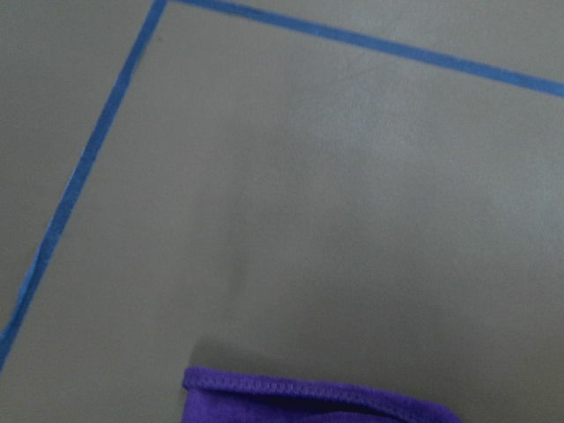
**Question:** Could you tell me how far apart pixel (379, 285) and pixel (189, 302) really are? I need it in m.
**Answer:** 0.112 m

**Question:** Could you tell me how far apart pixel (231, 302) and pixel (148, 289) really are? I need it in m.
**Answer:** 0.049 m

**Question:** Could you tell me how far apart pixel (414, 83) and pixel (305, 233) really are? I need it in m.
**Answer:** 0.127 m

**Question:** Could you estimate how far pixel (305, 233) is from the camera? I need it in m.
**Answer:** 0.248 m

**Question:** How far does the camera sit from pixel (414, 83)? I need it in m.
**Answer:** 0.274 m

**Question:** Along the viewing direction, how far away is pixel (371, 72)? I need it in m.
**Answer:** 0.275 m

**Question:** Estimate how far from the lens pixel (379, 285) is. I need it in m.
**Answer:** 0.242 m

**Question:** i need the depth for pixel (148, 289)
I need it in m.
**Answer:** 0.239 m

